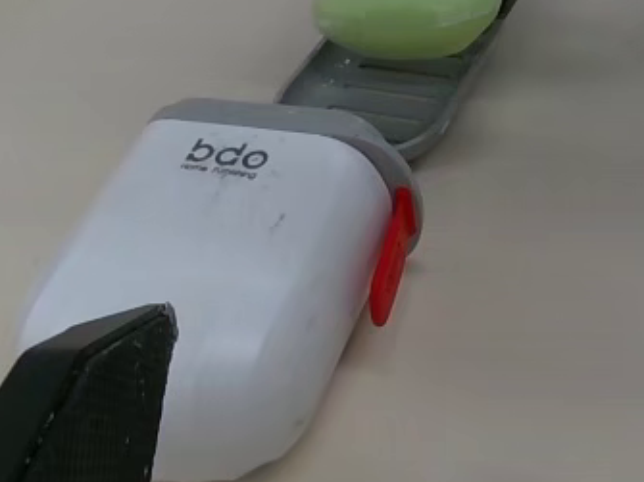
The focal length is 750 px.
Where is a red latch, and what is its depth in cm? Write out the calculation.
Position in the image: (398, 241)
Edges: (373, 322), (411, 191)
Size in the image = √((411 − 373)² + (322 − 191)²) = 136 px
Physical size ≈ 3.4 cm
Distance = focal length × physical size ÷ size in the image = 750 × 3.4 ÷ 136 = 18.8 cm
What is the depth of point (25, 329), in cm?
15.1
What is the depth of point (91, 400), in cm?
7.3
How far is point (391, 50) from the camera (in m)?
0.21
